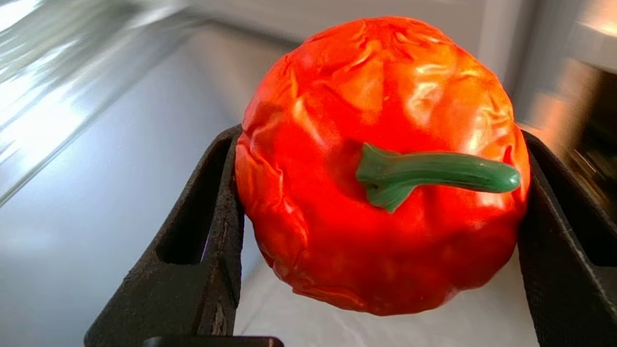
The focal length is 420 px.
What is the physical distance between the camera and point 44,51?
0.410 meters

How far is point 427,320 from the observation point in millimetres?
995

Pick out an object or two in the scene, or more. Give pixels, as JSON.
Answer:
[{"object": "orange-red fruit", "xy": [380, 163]}]

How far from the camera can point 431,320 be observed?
0.994m

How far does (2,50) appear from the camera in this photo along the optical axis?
1.267 ft
